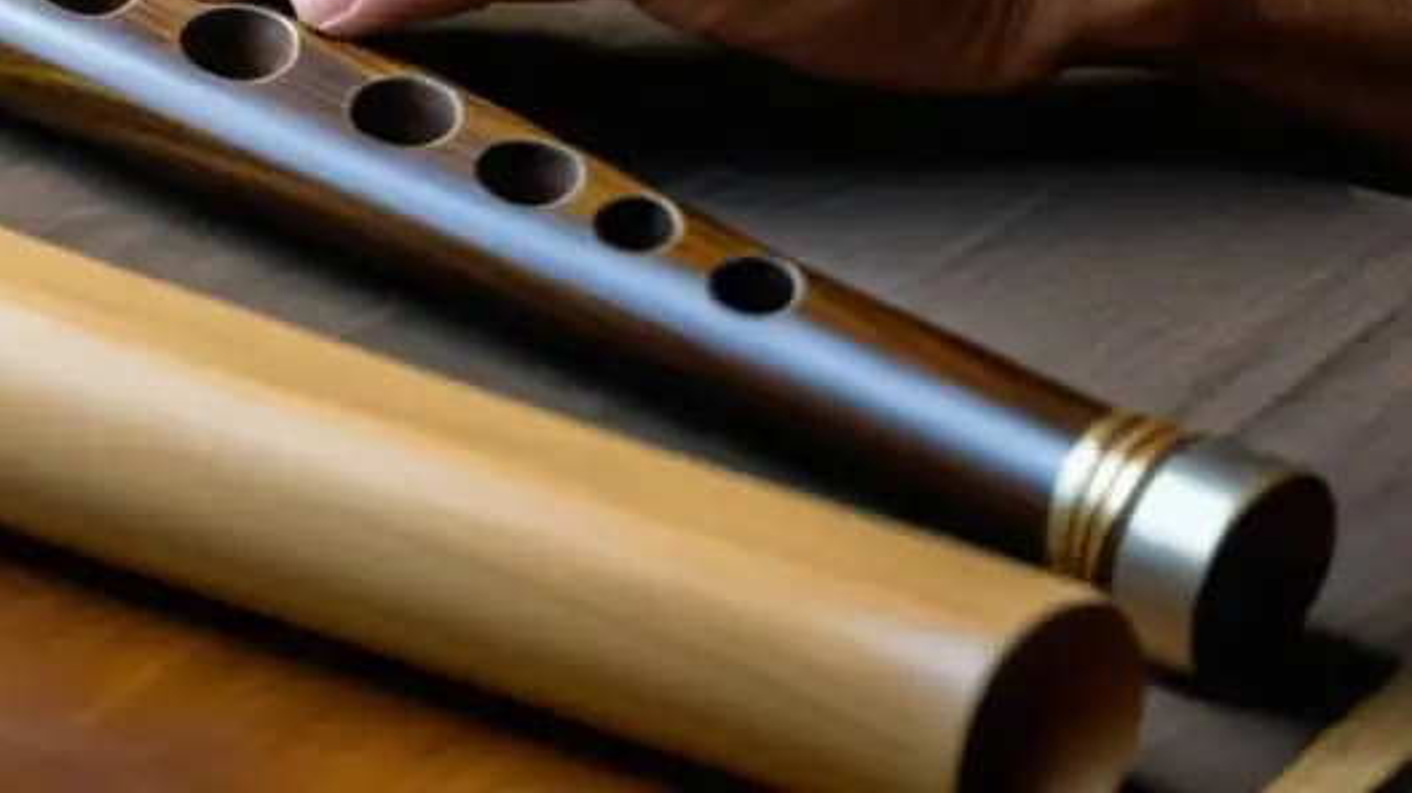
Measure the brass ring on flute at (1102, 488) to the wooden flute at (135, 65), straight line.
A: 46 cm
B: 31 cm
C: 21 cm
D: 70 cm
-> C
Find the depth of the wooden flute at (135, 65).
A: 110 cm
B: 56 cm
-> A
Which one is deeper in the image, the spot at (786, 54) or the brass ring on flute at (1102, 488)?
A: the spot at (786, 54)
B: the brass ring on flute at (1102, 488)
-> A
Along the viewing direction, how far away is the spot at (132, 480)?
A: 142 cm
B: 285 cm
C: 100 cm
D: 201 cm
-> C
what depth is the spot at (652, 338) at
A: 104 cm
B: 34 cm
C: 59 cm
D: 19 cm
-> A
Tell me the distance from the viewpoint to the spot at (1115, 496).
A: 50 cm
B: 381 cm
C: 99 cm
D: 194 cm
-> C
